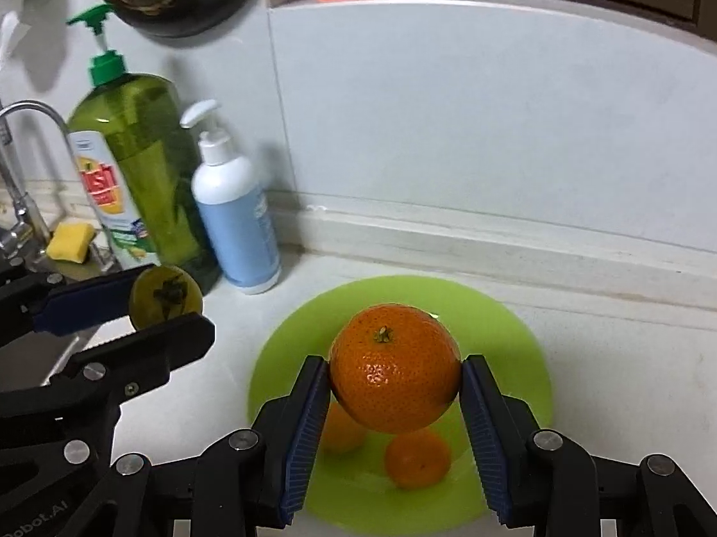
- Estimate depth: the large orange at (394, 363). A rough figure will do. Say it as you would aloud.
- one hundred six millimetres
- I'm curious how wide the large orange at (394, 363) is. A rough figure will do. Say it as you would aloud.
- thirty-nine millimetres
- The green plate at (351, 493) — depth? A rough figure will do. Say it as you would aloud.
- two hundred seventeen millimetres
- Work out how far the green plate at (351, 493) is from the large orange at (394, 363). A rough figure will do. Say it as you would aloud.
- one hundred sixty-six millimetres
